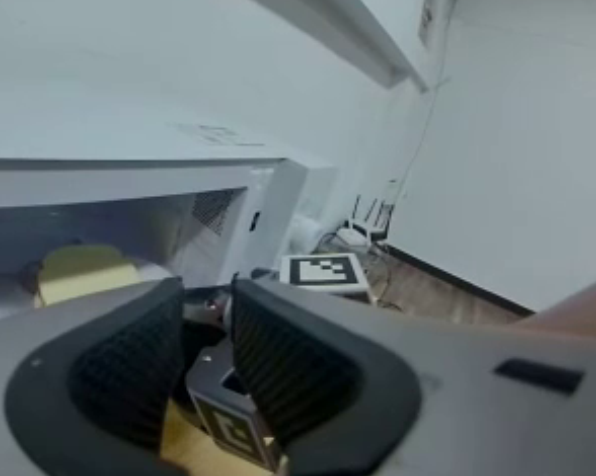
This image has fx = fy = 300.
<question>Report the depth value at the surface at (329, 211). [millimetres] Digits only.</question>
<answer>1954</answer>
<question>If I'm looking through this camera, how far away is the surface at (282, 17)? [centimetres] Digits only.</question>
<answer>84.9</answer>
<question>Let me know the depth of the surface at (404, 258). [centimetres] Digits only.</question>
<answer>286.4</answer>
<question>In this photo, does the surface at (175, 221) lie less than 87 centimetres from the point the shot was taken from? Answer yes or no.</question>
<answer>Yes</answer>
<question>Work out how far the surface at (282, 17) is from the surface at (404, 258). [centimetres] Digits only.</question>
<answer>240.8</answer>
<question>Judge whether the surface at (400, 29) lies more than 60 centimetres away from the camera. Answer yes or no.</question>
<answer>Yes</answer>
